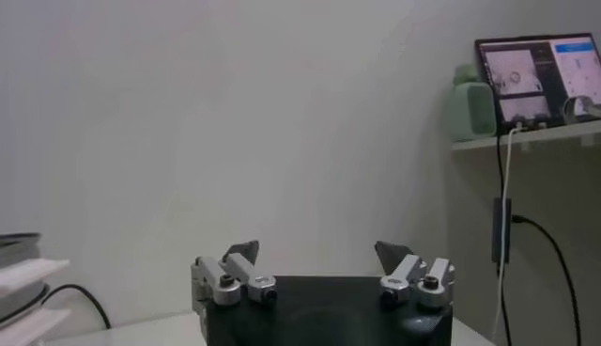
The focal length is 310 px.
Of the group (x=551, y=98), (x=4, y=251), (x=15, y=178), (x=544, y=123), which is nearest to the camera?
(x=4, y=251)

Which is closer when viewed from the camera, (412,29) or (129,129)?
(129,129)

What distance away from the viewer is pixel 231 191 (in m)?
0.66

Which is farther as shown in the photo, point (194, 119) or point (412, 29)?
point (412, 29)

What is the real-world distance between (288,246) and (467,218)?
18.52 inches

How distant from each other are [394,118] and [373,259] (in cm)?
34.1

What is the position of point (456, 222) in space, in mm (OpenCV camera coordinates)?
(391, 123, 783)

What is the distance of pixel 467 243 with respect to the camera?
0.79m

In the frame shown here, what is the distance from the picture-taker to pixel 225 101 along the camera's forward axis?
0.66m

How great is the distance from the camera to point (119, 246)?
608 millimetres

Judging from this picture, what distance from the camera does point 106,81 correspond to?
0.61 metres

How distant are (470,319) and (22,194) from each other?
1045mm

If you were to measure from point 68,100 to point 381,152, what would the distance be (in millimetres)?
669

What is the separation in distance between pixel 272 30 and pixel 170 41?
0.715 feet

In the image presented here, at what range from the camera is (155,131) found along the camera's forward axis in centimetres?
62.5

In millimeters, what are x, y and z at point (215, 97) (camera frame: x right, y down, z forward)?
(-188, -163, 653)

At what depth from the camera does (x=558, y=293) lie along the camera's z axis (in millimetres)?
844

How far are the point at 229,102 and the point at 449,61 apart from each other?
568 millimetres

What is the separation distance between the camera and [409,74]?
762mm

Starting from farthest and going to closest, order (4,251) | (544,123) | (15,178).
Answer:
(544,123), (15,178), (4,251)

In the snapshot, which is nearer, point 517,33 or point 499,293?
point 499,293

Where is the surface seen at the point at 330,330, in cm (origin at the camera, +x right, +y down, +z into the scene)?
(1.0, 6.2, 12.2)

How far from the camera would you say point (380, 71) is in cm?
74.3
